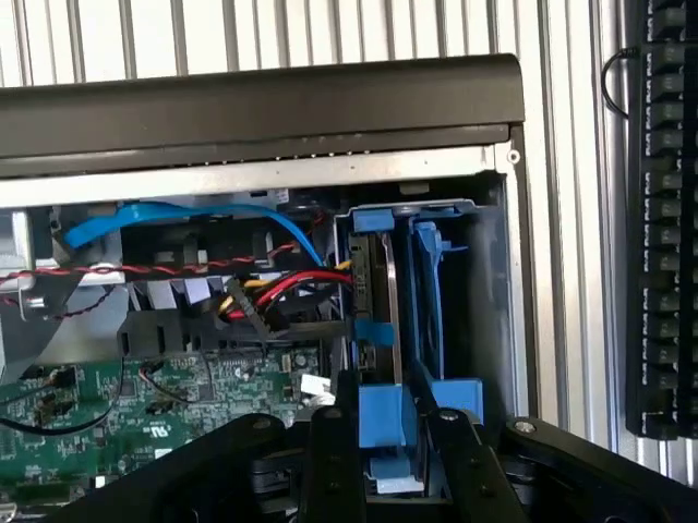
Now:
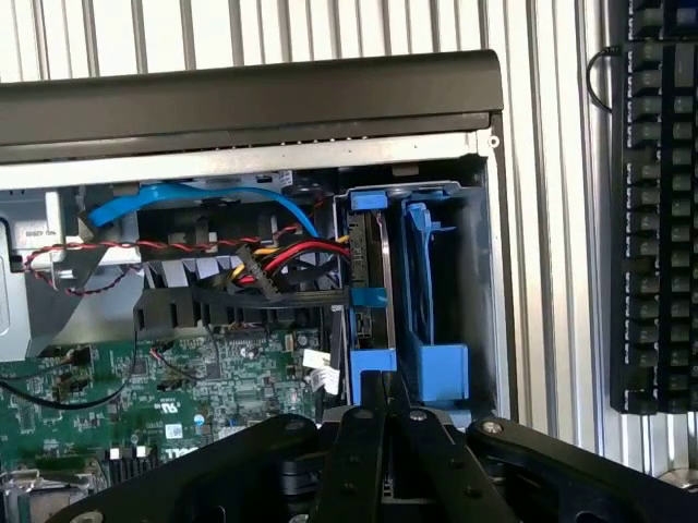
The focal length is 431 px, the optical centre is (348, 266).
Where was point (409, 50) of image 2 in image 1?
[414, 54]
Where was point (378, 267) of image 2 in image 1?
[384, 294]
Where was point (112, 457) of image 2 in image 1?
[98, 485]
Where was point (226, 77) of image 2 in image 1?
[217, 84]
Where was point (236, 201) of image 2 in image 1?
[227, 216]
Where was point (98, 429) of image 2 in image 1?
[83, 454]
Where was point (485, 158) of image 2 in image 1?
[504, 175]
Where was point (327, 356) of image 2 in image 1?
[327, 382]
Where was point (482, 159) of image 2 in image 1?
[500, 176]
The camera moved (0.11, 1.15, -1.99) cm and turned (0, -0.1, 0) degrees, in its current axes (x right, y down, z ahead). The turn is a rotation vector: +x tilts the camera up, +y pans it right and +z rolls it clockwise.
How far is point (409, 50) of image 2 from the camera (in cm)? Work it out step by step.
In image 1: (414, 54)
Lens distortion: small
With the camera's turn undone = (414, 54) rotated by (0, 0.1, 0) degrees = (415, 54)
Parallax in x = 415 - 409 = 6 px, too small to triangulate
Depth by eye ≈ 35.3 cm
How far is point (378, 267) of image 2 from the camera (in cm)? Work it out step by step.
In image 1: (384, 294)
Lens distortion: small
With the camera's turn undone = (384, 294) rotated by (0, 0.1, 0) degrees = (385, 294)
Parallax in y = 294 - 267 = 27 px
Pixels from centre = 294 - 266 = 28 px
Depth = (focal length * move down - pixels from centre * move ahead) / parallax = (431 * 1.15 - 28 * (-1.99)) / 27 = (495.65 - (-55.72)) / 27 = 551.37 / 27 = 20.4 cm
